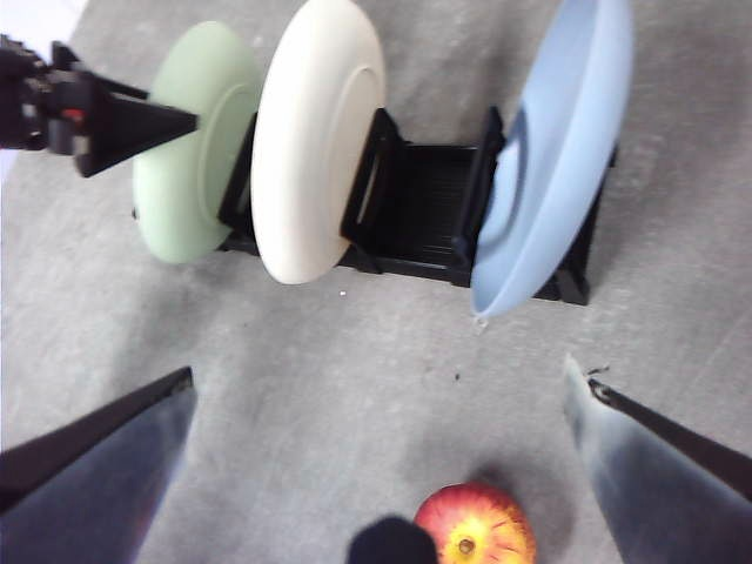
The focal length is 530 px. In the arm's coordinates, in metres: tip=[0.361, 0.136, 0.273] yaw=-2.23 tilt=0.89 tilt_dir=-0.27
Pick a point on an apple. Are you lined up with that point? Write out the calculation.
Apple: at (476, 525)
Spot straight below the gripper: (550, 472)
Gap right in the image ≈ -0.035 m
Gap up in the image ≈ -0.032 m
Image right, in the arm's axes = (cos(yaw), sin(yaw)) = (cos(-2.23), sin(-2.23)) = (-0.612, -0.790)
Image up, in the arm's axes = (-sin(yaw), cos(yaw)) = (0.790, -0.612)
Move = gap right * image right + gap up * image up = -0.035 * (-0.612, -0.790) + (-0.032) * (0.790, -0.612) = (-0.004, 0.047) m
New position = tip + move = (0.361, 0.136) + (-0.004, 0.047) = (0.357, 0.183) m
Distance to move = sqrt((-0.004)^2 + 0.047^2) = 0.047 m
Lined up (within 0.02 m)? 0.047 >= 0.02, so no
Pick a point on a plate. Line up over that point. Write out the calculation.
Plate: at (207, 76)
Spot straight below the gripper: (550, 472)
Gap right in the image ≈ -0.188 m
Gap up in the image ≈ 0.265 m
Image right, in the arm's axes = (cos(yaw), sin(yaw)) = (cos(-2.23), sin(-2.23)) = (-0.612, -0.790)
Image up, in the arm's axes = (-sin(yaw), cos(yaw)) = (0.790, -0.612)
Move = gap right * image right + gap up * image up = -0.188 * (-0.612, -0.790) + 0.265 * (0.790, -0.612) = (0.324, -0.014) m
New position = tip + move = (0.361, 0.136) + (0.324, -0.014) = (0.685, 0.122) m
Distance to move = sqrt(0.324^2 + (-0.014)^2) = 0.324 m
Lined up already (within 0.02 m)? 0.324 >= 0.02, so no
